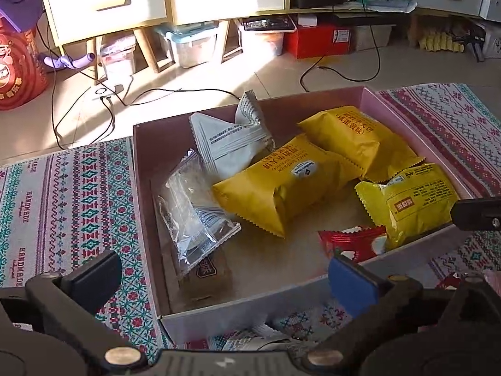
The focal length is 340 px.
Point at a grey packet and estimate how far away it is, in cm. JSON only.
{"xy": [231, 139], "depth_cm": 28.3}
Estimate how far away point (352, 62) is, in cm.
116.4
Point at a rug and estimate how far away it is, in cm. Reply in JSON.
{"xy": [19, 211], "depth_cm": 29.5}
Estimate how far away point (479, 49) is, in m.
1.248
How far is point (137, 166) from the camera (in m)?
0.269
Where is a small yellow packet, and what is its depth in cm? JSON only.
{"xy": [410, 203], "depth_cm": 22.8}
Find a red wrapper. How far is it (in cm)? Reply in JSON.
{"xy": [350, 239], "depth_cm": 20.2}
